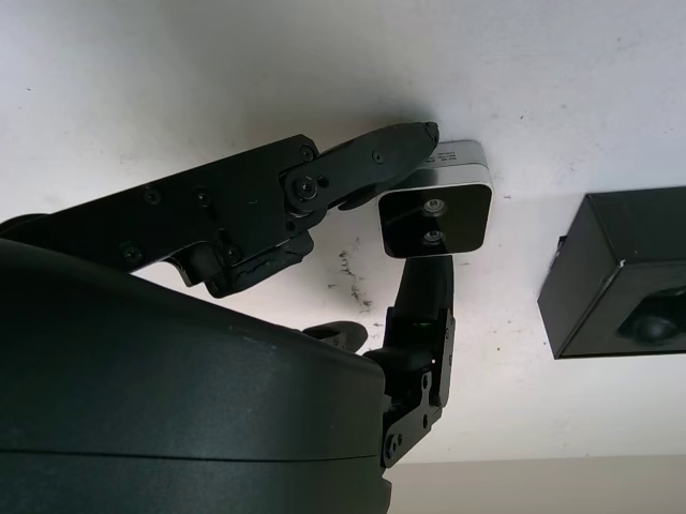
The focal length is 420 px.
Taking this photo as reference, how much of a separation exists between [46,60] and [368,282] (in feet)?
0.538

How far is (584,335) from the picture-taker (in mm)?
196

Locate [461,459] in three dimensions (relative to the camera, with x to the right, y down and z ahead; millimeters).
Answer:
(175, 323, 670)

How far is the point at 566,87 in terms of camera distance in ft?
0.438

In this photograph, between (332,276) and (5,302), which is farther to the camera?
(332,276)

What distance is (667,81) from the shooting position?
132 mm

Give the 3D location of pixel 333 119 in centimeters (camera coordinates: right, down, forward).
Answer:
(-0.6, -4.8, 14.5)

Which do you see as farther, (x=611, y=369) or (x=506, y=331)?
(x=611, y=369)

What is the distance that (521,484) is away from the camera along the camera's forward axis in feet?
2.289

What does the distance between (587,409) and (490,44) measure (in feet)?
1.425

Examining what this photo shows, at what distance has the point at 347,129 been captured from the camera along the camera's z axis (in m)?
0.148

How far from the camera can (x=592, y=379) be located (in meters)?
0.359

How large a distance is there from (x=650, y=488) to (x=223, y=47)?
863mm

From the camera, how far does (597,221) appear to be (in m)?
0.164

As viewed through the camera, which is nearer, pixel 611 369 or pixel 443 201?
pixel 443 201

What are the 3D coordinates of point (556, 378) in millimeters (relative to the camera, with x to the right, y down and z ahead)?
(175, 103, 357)

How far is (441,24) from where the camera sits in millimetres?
118

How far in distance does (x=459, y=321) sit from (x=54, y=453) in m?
0.246

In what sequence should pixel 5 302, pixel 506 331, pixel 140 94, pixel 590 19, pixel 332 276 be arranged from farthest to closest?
pixel 506 331 > pixel 332 276 > pixel 140 94 > pixel 590 19 > pixel 5 302

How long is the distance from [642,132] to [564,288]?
79 mm

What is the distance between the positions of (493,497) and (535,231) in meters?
0.678

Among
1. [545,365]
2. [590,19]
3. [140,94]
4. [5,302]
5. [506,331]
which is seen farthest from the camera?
[545,365]

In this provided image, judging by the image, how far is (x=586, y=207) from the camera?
17.2 centimetres
